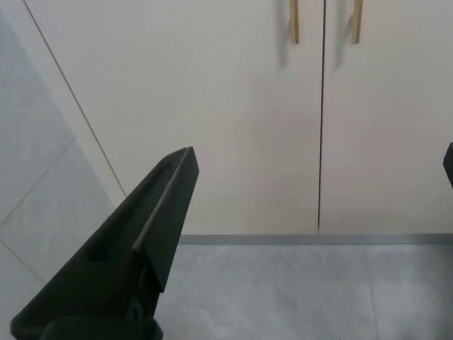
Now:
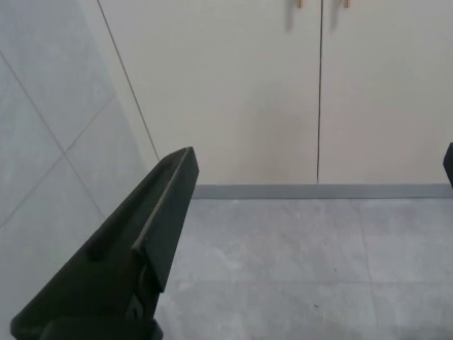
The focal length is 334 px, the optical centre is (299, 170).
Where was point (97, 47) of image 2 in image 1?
[46, 88]
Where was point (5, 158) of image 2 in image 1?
out of view
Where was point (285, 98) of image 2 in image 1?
[280, 144]
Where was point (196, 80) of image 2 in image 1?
[170, 125]
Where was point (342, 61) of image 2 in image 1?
[349, 103]
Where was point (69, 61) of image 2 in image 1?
[0, 113]
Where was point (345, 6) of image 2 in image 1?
[353, 42]
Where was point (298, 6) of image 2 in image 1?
[293, 42]
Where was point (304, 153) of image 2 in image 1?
[302, 201]
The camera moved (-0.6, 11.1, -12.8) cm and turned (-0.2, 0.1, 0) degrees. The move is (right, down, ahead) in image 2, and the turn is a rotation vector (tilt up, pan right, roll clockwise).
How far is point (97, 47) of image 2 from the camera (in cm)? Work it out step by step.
In image 1: (46, 88)
Lens distortion: too large to triangulate
Depth ≈ 65.4 cm
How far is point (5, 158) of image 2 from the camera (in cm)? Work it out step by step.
In image 1: out of view, so can't triangulate
Depth ≈ 43.7 cm
